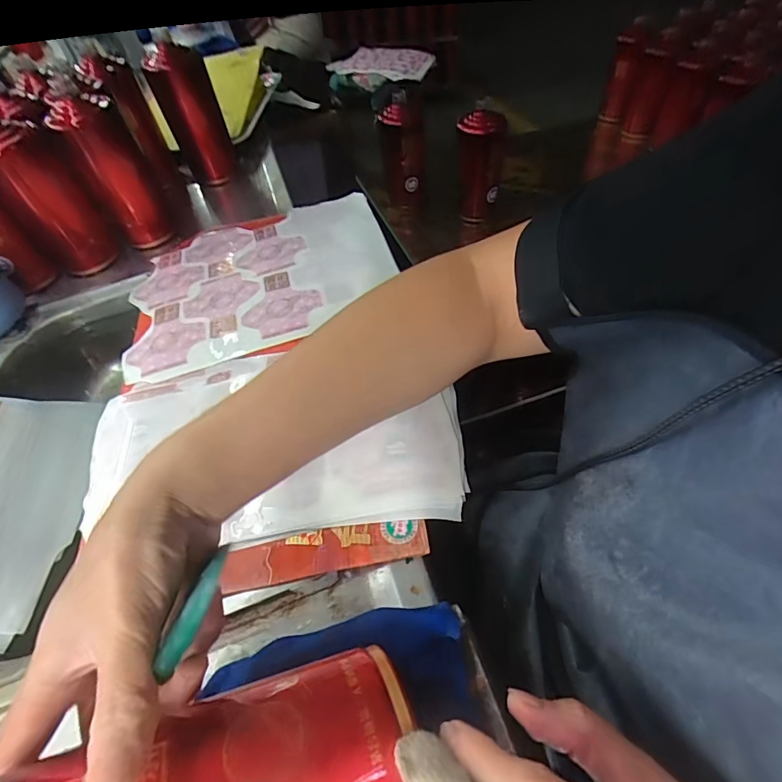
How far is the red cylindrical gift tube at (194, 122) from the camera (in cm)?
62.9
